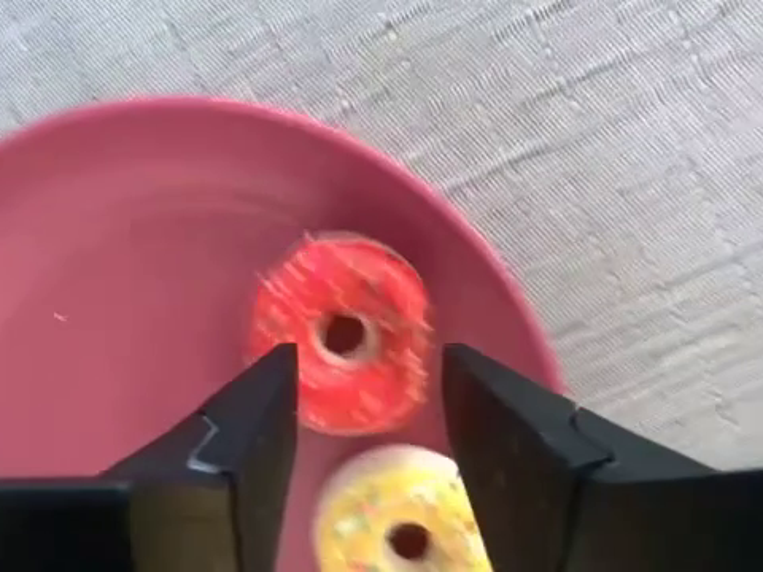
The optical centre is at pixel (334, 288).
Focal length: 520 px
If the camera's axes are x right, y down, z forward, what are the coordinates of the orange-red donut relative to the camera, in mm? (3, 4, 133)
